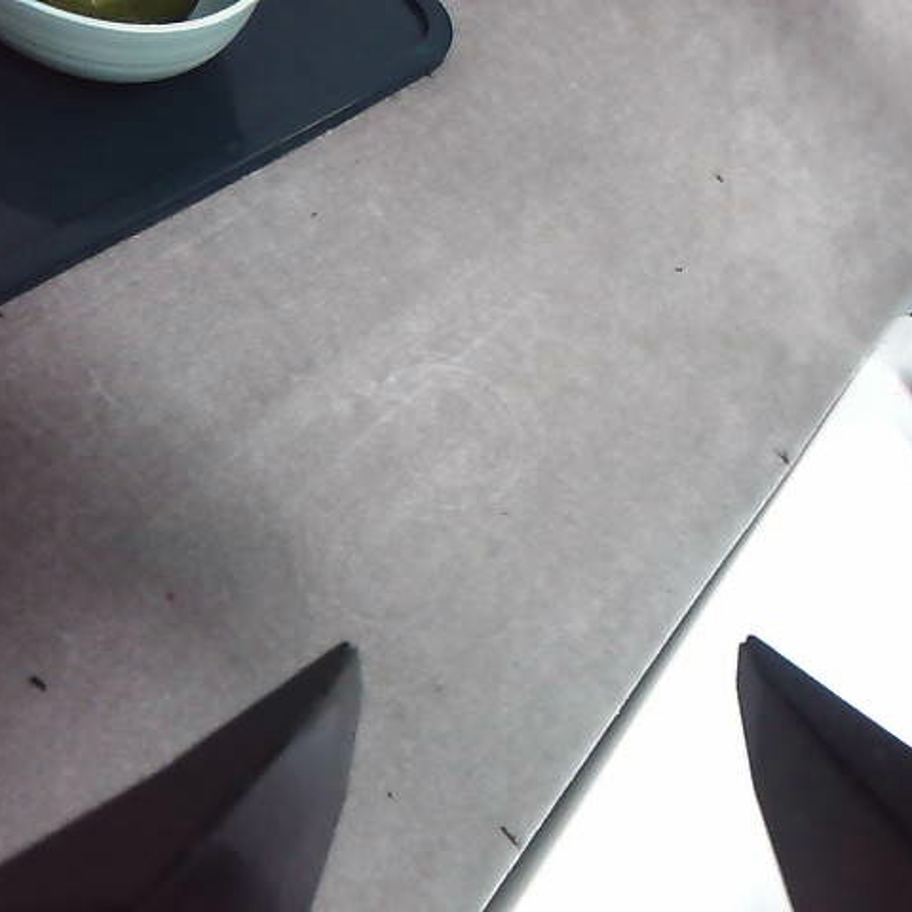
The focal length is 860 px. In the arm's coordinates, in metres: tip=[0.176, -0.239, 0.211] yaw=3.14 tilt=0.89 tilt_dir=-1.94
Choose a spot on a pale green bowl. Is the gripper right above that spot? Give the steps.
Pale green bowl: at (109, 37)
Spot straight below the gripper: (319, 789)
Gap right in the picture ~ -0.103 m
Gap up in the picture ~ 0.220 m
Picture right, in the arm's axes = (cos(yaw), sin(yaw)) = (cos(3.14), sin(3.14)) = (-1.000, 0.002)
Picture up, in the arm's axes = (-sin(yaw), cos(yaw)) = (-0.002, -1.000)
Move = gap right * picture right + gap up * picture up = -0.103 * (-1.000, 0.002) + 0.220 * (-0.002, -1.000) = (0.103, -0.220) m
New position = tip + move = (0.176, -0.239) + (0.103, -0.220) = (0.279, -0.459) m
Length of the move = sqrt(0.103**2 + (-0.220)**2) = 0.243 m
Lined up (within 0.02 m)? 0.243 >= 0.02, so no
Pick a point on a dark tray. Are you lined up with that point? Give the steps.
Dark tray: at (156, 145)
Spot straight below the gripper: (319, 789)
Gap right in the picture ~ -0.088 m
Gap up in the picture ~ 0.225 m
Picture right, in the arm's axes = (cos(yaw), sin(yaw)) = (cos(3.14), sin(3.14)) = (-1.000, 0.002)
Picture up, in the arm's axes = (-sin(yaw), cos(yaw)) = (-0.002, -1.000)
Move = gap right * picture right + gap up * picture up = -0.088 * (-1.000, 0.002) + 0.225 * (-0.002, -1.000) = (0.088, -0.225) m
New position = tip + move = (0.176, -0.239) + (0.088, -0.225) = (0.264, -0.464) m
Length of the move = sqrt(0.088**2 + (-0.225)**2) = 0.242 m
Lined up (within 0.02 m)? 0.242 >= 0.02, so no
